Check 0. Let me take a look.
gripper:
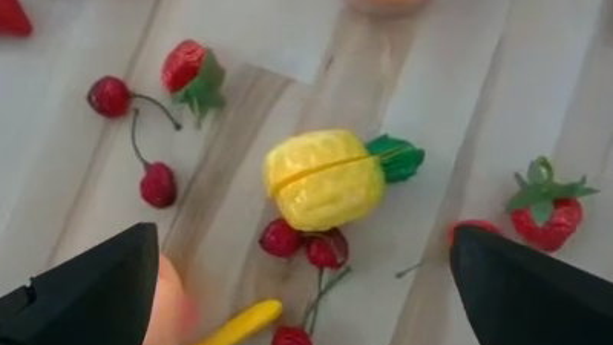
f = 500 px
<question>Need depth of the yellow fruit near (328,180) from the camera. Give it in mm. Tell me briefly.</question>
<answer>Approximately 230 mm.</answer>
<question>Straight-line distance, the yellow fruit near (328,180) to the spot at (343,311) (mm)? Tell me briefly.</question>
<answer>80 mm or so.</answer>
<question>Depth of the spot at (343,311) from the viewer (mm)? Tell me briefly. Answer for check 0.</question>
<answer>Looks like 266 mm.</answer>
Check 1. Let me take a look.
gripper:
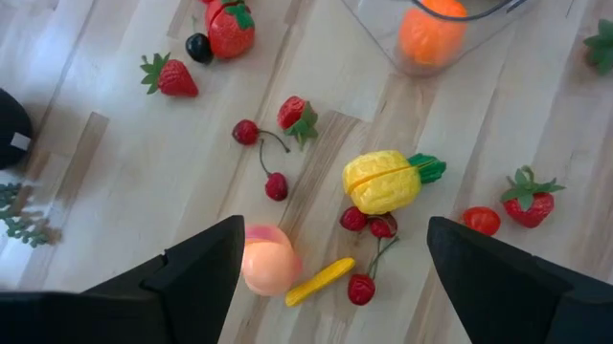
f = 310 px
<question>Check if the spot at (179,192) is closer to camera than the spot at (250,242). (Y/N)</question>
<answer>N</answer>
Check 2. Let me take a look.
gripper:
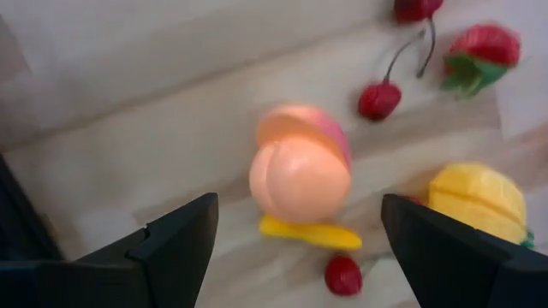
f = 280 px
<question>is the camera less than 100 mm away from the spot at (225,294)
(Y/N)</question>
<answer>N</answer>
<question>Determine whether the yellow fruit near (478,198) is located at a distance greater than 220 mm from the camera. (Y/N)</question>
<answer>N</answer>
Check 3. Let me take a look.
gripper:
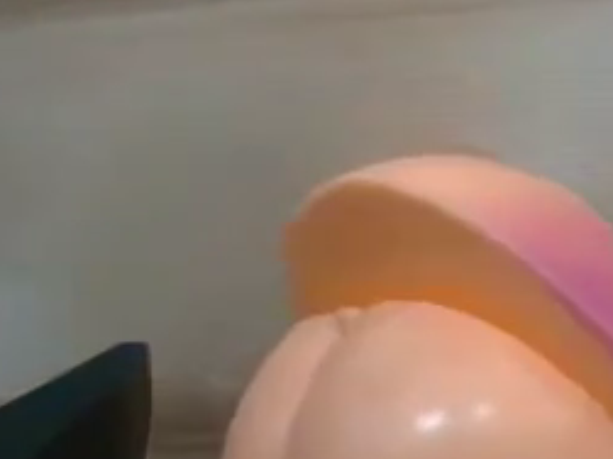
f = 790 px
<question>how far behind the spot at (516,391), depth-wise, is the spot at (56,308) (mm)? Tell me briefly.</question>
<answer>by 40 mm</answer>
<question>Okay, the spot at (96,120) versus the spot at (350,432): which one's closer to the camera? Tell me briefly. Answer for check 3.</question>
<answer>The spot at (350,432) is nearer the lens.</answer>
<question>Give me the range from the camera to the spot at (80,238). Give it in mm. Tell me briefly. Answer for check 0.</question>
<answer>Around 263 mm.</answer>
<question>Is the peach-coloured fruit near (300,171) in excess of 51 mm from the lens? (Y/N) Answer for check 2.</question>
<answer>Y</answer>
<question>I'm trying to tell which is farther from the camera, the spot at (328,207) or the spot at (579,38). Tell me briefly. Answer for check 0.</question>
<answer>The spot at (579,38) sits farther back.</answer>
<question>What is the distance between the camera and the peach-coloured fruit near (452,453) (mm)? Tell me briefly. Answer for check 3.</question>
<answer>Estimated at 74 mm.</answer>
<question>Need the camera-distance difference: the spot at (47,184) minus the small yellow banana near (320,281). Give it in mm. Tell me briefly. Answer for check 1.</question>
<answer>Around 51 mm deeper.</answer>
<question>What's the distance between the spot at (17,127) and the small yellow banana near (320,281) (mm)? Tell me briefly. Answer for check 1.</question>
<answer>Best guess: 313 mm.</answer>
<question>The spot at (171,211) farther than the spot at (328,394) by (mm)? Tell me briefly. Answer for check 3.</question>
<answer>Roughly 32 mm.</answer>
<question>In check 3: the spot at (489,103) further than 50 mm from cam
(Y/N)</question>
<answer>Y</answer>
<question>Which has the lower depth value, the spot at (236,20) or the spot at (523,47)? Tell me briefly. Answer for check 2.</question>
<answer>Closer: the spot at (236,20)</answer>
